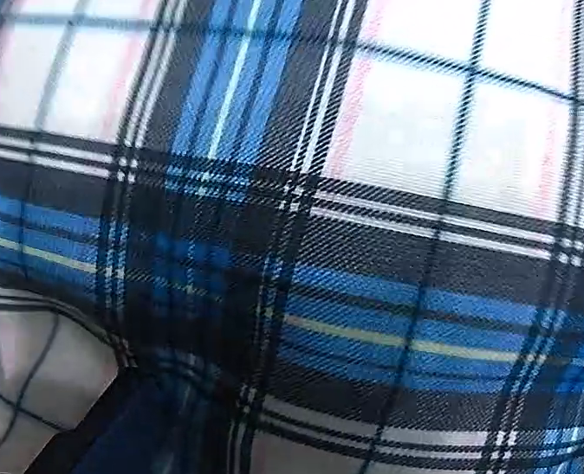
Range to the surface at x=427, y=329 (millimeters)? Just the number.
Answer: 85
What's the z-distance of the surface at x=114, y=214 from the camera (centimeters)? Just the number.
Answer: 10.1
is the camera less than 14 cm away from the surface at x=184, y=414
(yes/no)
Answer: Yes.
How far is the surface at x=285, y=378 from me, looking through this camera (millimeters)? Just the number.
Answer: 93
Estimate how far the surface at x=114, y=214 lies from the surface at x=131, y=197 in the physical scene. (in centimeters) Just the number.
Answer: 0.5
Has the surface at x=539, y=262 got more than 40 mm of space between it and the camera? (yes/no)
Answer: Yes.
